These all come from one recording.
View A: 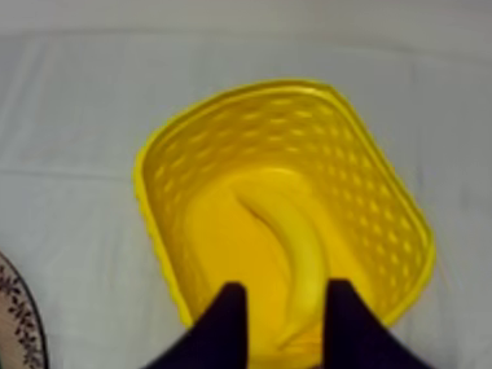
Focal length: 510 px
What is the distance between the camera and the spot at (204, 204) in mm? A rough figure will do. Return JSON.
{"value_mm": 459}
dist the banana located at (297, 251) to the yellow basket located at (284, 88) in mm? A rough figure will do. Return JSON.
{"value_mm": 140}
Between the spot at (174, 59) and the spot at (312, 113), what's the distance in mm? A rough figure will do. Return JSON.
{"value_mm": 209}
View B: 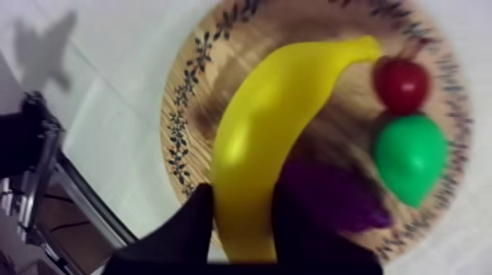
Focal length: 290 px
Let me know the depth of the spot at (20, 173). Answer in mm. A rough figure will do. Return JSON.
{"value_mm": 313}
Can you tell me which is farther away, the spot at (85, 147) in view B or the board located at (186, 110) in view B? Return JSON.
{"value": "spot at (85, 147) in view B"}
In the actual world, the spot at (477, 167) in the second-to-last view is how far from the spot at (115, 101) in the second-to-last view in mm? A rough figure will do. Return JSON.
{"value_mm": 383}
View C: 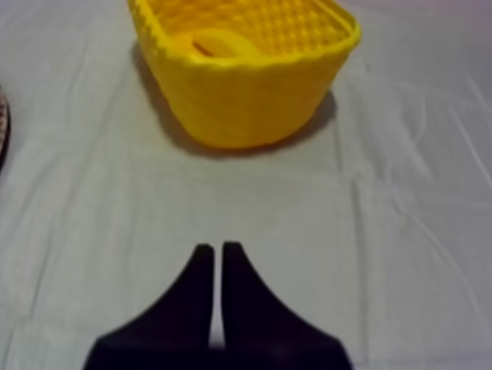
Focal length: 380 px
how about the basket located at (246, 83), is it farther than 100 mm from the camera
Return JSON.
{"value": true}
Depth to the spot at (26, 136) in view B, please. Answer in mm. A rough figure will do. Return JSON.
{"value_mm": 299}
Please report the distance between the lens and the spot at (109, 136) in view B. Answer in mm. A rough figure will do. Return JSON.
{"value_mm": 317}
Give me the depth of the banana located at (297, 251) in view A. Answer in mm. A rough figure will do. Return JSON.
{"value_mm": 433}
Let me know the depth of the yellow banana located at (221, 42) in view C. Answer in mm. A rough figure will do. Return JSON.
{"value_mm": 427}
